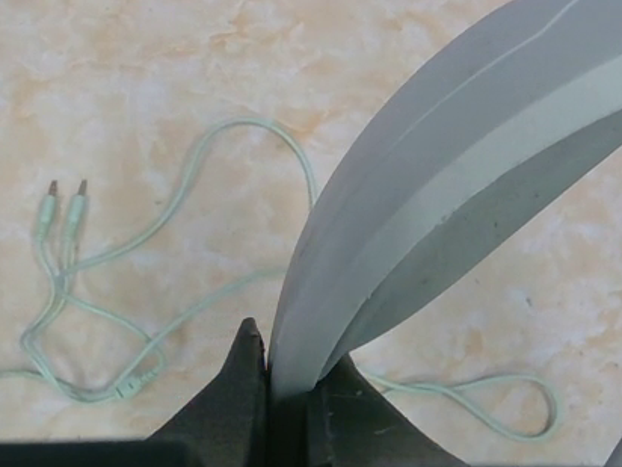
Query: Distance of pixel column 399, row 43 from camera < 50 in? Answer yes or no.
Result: Yes
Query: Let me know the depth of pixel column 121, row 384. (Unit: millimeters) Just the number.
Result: 414
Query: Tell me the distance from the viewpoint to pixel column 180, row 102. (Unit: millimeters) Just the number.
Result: 487
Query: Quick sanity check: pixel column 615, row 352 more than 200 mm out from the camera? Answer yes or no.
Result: Yes
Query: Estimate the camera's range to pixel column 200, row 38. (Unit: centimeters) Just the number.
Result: 50.6
